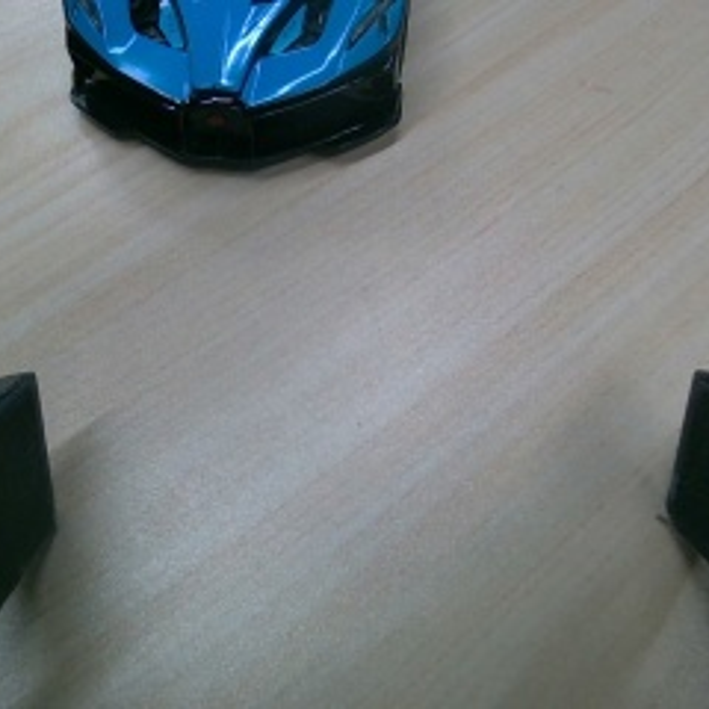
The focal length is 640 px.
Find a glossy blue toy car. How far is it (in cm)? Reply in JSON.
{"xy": [246, 81], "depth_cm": 11.5}
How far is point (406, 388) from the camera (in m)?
0.106
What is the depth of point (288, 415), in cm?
10.4
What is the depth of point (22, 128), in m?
0.132
